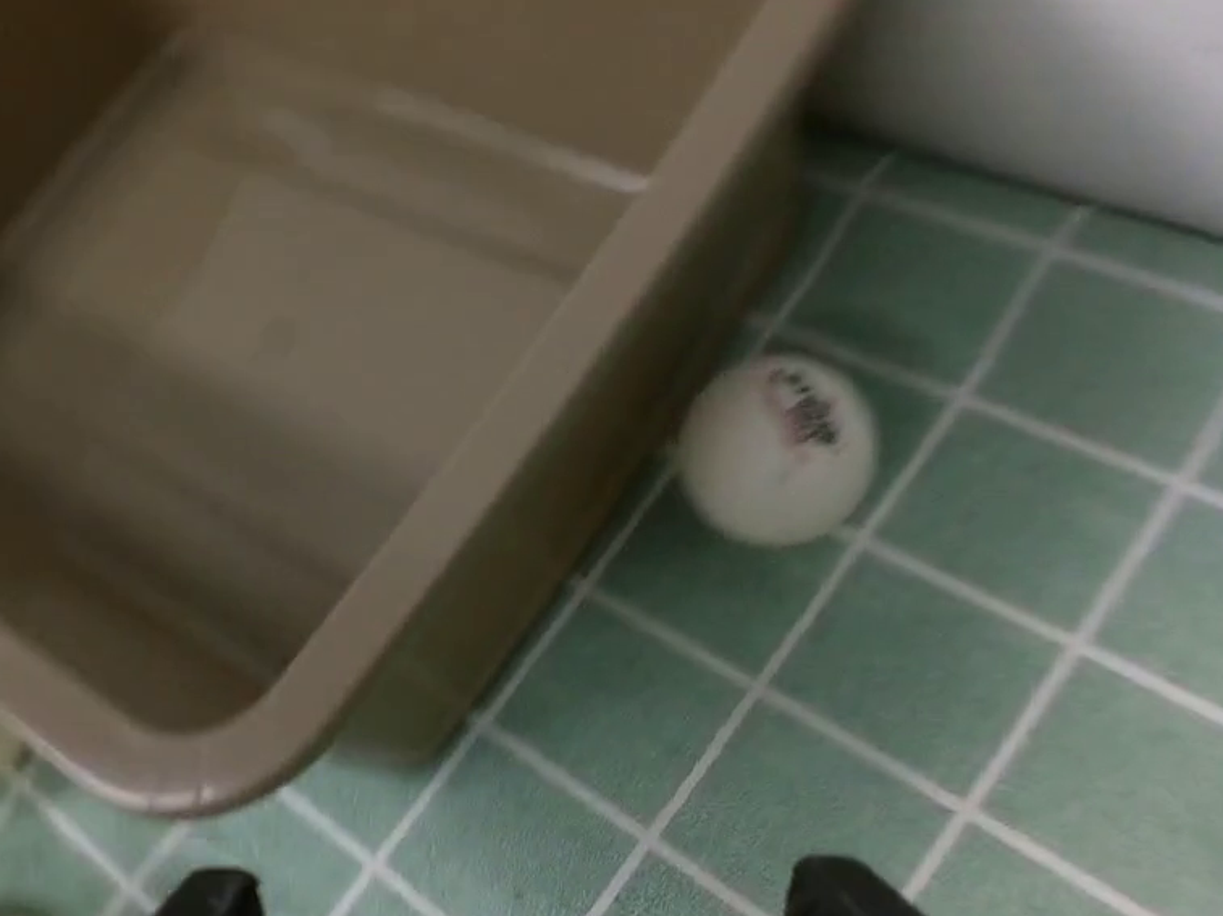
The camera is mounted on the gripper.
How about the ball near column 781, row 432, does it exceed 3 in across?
No.
